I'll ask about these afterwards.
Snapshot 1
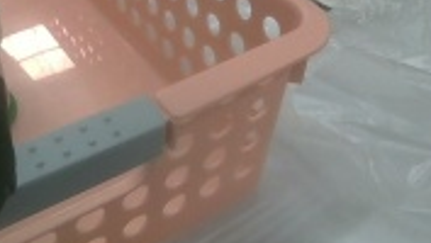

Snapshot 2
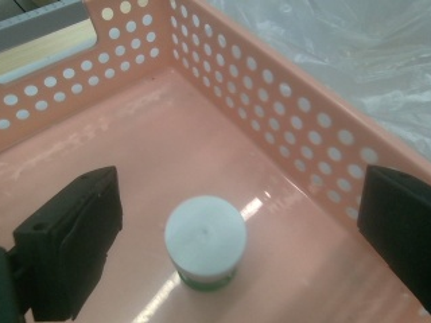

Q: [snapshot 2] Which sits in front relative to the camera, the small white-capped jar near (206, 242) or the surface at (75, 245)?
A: The surface at (75, 245).
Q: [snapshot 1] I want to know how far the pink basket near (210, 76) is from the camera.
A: It's about 13.9 centimetres away.
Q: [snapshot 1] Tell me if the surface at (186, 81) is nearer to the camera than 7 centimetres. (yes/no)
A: no
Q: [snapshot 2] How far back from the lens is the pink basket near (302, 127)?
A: That's 18.3 centimetres.
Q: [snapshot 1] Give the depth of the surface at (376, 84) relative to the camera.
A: Roughly 27.4 centimetres from the viewpoint.
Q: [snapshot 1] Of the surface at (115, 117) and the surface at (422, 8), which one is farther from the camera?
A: I'd go with the surface at (422, 8).
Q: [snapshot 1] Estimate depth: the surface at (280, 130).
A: Roughly 24.5 centimetres.
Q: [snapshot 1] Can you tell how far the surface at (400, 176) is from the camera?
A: The depth is 23.2 centimetres.
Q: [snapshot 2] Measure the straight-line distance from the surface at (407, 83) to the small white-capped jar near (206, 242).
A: Close to 25.4 centimetres.
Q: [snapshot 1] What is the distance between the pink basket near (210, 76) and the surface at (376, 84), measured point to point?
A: Estimated: 15.9 centimetres.
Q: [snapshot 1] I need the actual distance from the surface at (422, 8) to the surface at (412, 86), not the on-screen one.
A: approx 7.7 centimetres
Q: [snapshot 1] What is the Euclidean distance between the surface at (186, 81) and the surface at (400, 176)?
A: Close to 13.3 centimetres.
